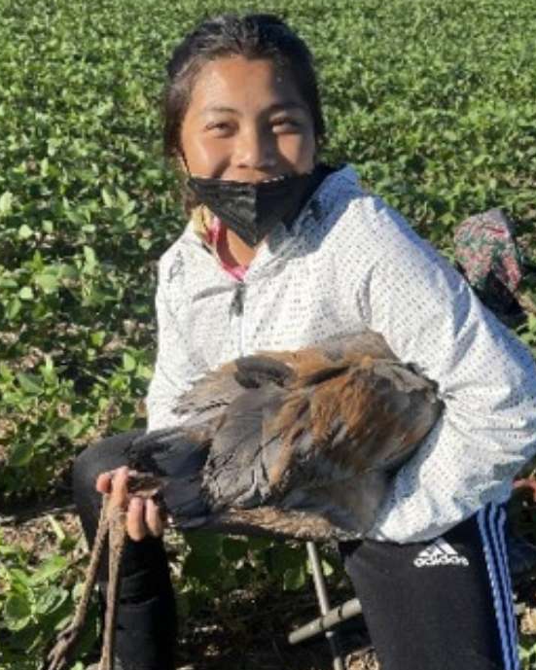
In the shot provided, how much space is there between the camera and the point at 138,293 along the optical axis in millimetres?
4063

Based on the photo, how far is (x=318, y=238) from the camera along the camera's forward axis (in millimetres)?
1850

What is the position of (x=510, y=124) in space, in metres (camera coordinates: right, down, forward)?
(1.73, -1.50, 7.73)

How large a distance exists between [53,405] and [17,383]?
456mm

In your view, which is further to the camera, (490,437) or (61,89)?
(61,89)

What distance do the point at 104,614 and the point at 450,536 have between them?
71 centimetres

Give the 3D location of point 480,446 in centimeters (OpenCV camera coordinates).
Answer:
(34, 18, 176)

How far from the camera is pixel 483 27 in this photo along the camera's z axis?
15640 mm

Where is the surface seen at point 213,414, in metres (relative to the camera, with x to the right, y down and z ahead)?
(-0.09, 0.14, 1.87)

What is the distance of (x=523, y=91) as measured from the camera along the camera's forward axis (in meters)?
10.1

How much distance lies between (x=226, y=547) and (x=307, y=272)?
2.58 feet

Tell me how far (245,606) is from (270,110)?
1.24 meters

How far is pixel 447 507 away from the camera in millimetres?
1792

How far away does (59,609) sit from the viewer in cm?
224

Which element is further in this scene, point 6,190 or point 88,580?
point 6,190

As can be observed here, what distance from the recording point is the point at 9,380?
120 inches

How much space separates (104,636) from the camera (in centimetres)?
197

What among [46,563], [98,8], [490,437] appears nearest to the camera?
[490,437]

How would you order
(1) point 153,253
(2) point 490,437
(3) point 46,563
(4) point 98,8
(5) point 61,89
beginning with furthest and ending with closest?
(4) point 98,8
(5) point 61,89
(1) point 153,253
(3) point 46,563
(2) point 490,437

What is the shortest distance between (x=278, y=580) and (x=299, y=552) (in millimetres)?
138

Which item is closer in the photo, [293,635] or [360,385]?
[360,385]

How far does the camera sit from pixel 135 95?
318 inches

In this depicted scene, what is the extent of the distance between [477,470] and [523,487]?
0.99 meters
